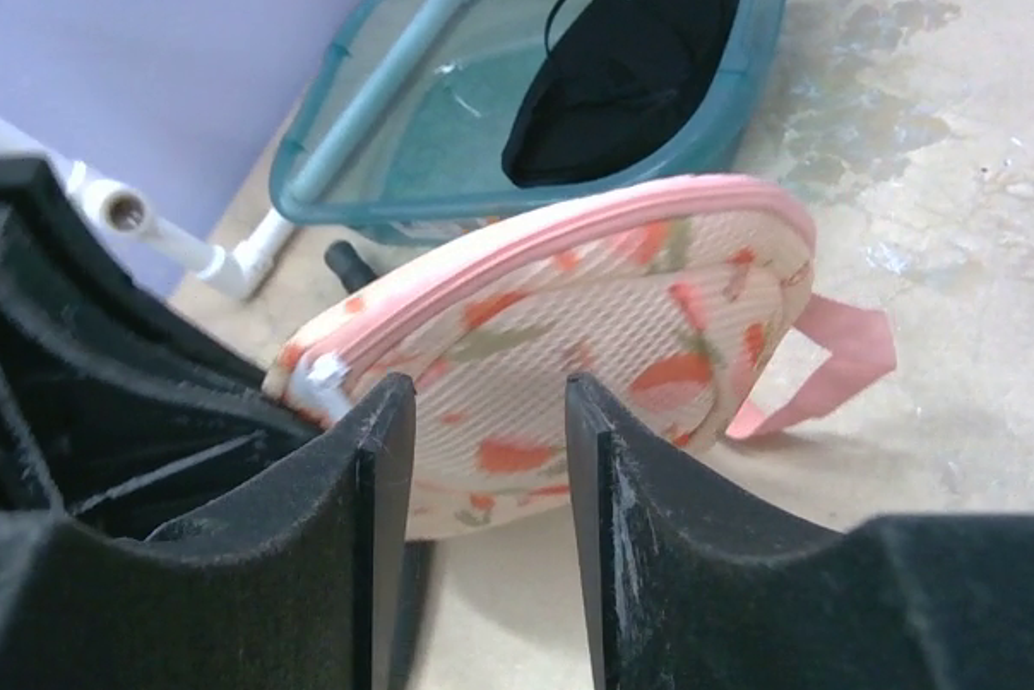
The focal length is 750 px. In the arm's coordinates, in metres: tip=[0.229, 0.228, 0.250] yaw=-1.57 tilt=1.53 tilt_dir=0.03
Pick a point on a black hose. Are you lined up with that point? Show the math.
Black hose: pixel (348, 267)
Where the gripper would land, going straight down: (799, 622)
Gap right in the image ≈ -0.255 m
Gap up in the image ≈ 0.272 m
Image right, in the arm's axes = (cos(yaw), sin(yaw)) = (cos(-1.57), sin(-1.57)) = (0.001, -1.000)
Image up, in the arm's axes = (-sin(yaw), cos(yaw)) = (1.000, 0.001)
Move = gap right * image right + gap up * image up = -0.255 * (0.001, -1.000) + 0.272 * (1.000, 0.001) = (0.272, 0.255) m
New position = tip + move = (0.229, 0.228) + (0.272, 0.255) = (0.501, 0.483) m
Distance to move = sqrt(0.272^2 + 0.255^2) = 0.373 m
Lined up (within 0.02 m)? 0.373 >= 0.02, so no
